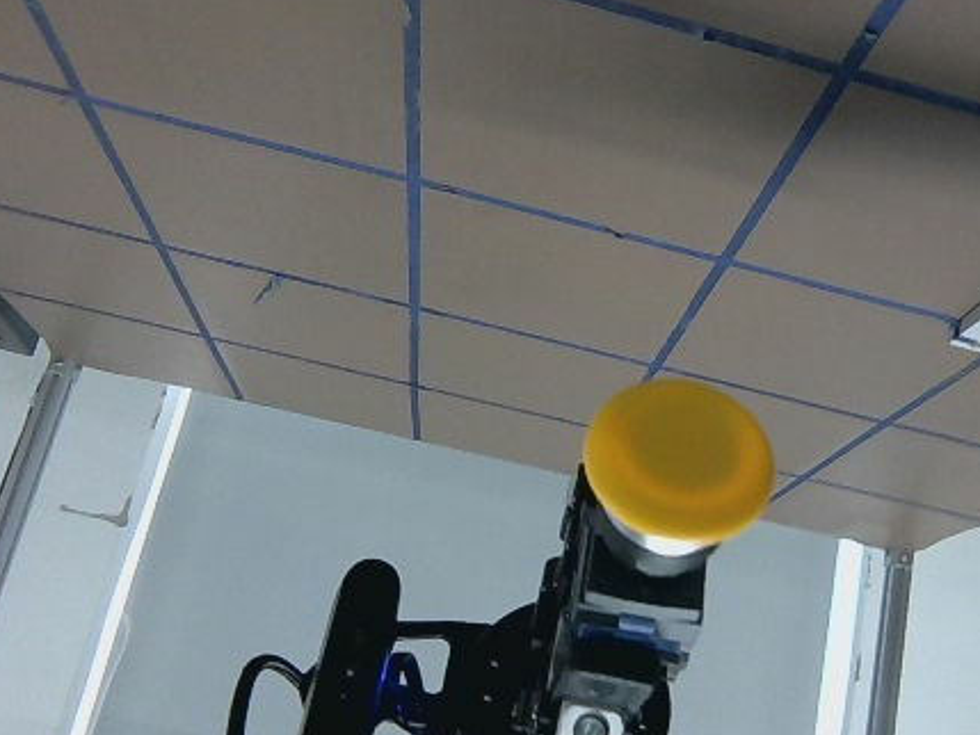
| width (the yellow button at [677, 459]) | 5.8 cm |
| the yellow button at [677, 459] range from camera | 31.4 cm |
